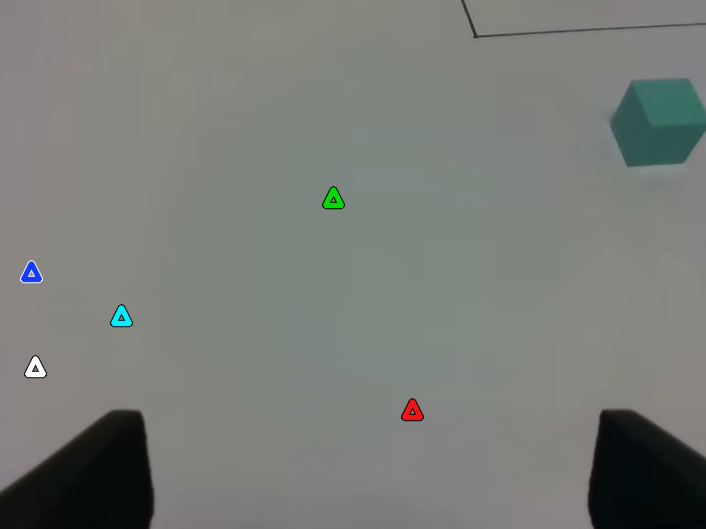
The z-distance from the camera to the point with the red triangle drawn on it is 0.296 metres.
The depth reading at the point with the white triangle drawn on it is 0.300 metres.
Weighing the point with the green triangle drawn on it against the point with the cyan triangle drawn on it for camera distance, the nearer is the point with the cyan triangle drawn on it.
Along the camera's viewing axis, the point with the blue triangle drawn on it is 0.332 metres out.
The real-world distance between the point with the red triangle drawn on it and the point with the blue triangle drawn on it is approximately 0.240 metres.
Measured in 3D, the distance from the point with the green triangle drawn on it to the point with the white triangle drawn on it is 0.201 metres.
